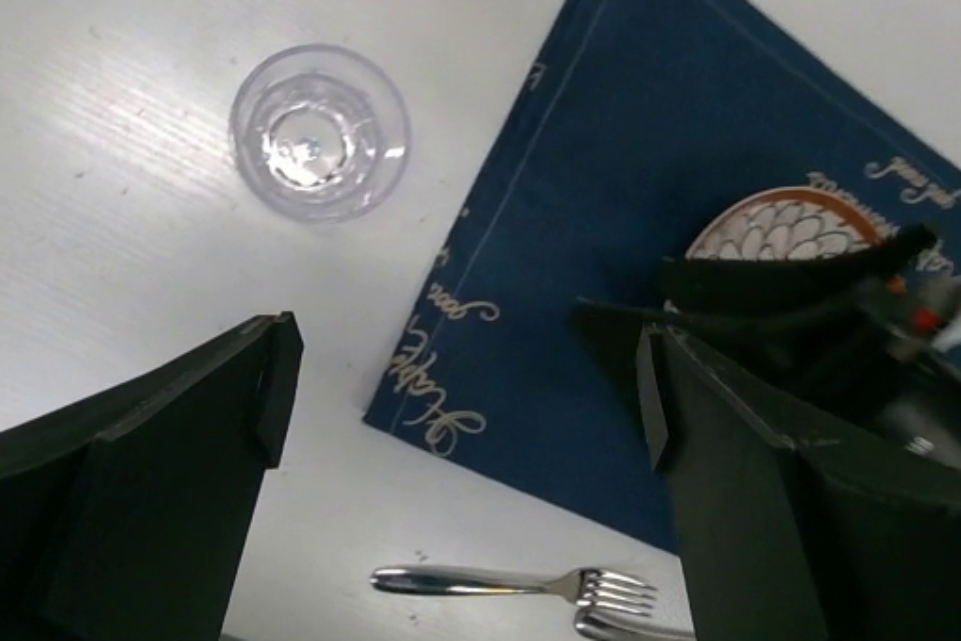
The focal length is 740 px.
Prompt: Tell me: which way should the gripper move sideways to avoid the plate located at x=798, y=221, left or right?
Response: left

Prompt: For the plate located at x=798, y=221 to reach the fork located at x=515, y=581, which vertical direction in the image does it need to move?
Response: down

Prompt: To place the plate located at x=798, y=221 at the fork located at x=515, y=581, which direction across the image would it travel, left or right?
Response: left

